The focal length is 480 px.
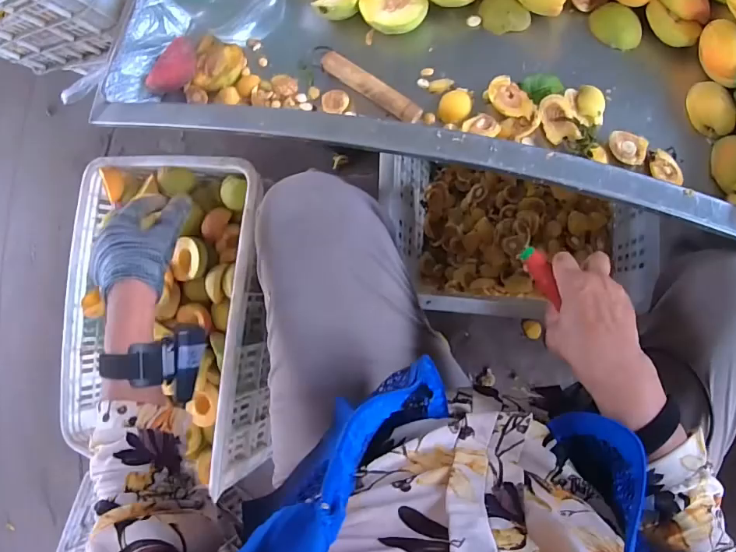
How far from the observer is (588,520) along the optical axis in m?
0.253

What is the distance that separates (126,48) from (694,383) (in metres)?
0.678

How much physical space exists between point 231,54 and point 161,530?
0.475 metres

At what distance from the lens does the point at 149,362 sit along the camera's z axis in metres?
0.358

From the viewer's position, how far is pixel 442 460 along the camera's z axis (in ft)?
0.977

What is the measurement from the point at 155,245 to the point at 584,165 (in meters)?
0.365

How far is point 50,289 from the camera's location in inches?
42.37

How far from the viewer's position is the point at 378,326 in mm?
418

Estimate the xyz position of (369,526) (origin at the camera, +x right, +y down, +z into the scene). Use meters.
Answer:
(0.003, 0.132, 0.228)

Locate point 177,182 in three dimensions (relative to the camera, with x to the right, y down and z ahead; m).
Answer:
(-0.279, -0.141, 0.661)

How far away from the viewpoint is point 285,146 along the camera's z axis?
926 mm

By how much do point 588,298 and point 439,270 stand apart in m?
0.444

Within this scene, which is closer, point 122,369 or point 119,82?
point 122,369

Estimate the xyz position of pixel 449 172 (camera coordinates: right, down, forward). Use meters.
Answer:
(0.141, -0.176, 0.795)

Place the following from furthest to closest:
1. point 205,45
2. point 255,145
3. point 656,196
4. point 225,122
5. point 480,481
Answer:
1. point 255,145
2. point 205,45
3. point 225,122
4. point 656,196
5. point 480,481

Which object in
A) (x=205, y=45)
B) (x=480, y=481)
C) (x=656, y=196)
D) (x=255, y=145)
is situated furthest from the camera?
(x=255, y=145)

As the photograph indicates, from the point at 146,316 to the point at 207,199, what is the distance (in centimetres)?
36.1

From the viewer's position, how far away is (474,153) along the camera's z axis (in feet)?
1.236

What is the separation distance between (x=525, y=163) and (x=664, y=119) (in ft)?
0.581

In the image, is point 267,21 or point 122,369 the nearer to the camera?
point 122,369

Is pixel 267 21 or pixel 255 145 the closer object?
pixel 267 21

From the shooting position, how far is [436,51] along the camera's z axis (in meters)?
0.445

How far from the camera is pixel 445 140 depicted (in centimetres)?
38.2
